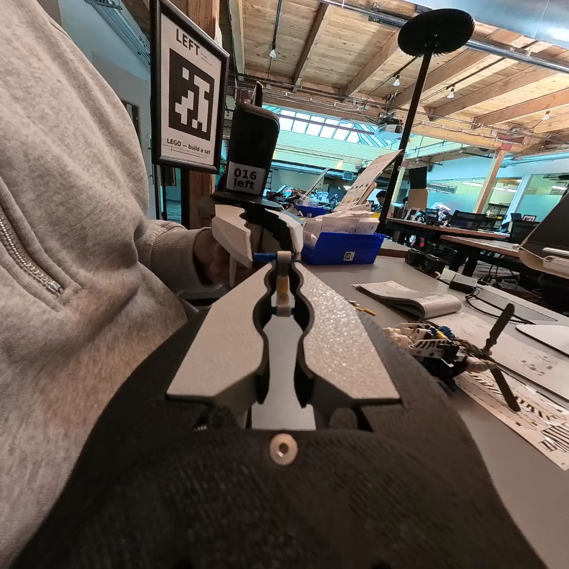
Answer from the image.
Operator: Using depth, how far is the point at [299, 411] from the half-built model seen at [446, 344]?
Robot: 17.2 cm
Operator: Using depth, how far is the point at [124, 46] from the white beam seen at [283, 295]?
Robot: 568.7 cm
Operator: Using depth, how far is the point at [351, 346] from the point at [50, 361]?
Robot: 14.6 cm
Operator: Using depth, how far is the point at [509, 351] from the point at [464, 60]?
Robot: 578.3 cm
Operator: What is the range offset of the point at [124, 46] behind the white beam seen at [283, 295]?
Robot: 354.6 cm
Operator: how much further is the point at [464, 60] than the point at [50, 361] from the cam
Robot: 379.0 cm
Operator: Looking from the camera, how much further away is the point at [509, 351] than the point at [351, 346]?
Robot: 29.9 cm
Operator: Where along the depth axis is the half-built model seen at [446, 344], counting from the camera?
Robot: 25.6 cm
